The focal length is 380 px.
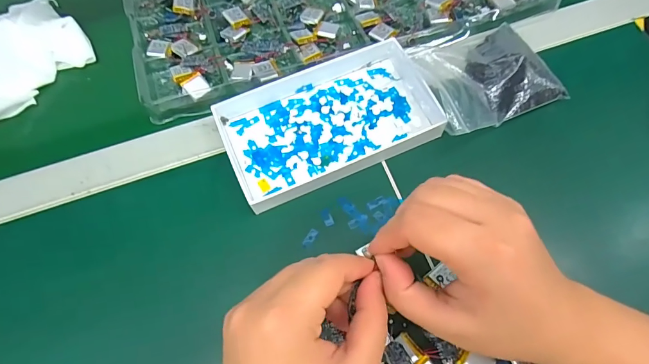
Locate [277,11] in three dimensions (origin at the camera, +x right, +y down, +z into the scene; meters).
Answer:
(-0.049, -0.180, 0.411)

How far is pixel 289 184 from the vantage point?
0.32 m

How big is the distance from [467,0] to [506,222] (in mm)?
303

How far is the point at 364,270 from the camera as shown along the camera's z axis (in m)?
0.21

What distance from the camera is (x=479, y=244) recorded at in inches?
6.68

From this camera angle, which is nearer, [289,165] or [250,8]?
[289,165]

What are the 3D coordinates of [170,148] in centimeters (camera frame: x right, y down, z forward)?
(-13.6, -2.9, 34.3)

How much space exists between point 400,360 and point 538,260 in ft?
0.39

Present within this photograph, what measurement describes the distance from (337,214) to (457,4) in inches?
10.20

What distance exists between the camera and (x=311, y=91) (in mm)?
355

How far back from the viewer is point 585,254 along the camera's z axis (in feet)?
1.10

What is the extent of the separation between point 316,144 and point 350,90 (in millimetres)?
64

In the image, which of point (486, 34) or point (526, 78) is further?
point (486, 34)

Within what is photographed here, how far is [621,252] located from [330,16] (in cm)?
35.0

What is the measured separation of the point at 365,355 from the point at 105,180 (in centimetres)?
26.9

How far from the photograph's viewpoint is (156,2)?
416 millimetres

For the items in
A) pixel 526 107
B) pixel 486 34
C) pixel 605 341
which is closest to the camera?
pixel 605 341

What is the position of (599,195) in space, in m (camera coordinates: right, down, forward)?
(0.246, 0.012, 0.336)

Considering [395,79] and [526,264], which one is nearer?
[526,264]

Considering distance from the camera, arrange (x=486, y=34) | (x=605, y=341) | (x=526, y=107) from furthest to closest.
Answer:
1. (x=486, y=34)
2. (x=526, y=107)
3. (x=605, y=341)

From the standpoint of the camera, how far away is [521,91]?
327 millimetres

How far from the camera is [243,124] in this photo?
1.135 ft

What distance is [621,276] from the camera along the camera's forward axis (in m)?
0.31
